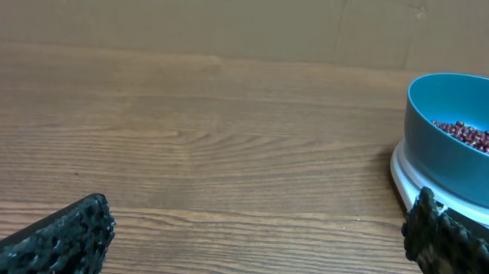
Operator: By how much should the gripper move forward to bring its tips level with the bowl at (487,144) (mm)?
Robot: 198
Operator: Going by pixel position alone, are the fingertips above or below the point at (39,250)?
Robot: above
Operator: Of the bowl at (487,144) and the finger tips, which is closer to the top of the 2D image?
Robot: the bowl at (487,144)
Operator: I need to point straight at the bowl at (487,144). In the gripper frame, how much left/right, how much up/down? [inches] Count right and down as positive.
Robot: (9, 4)
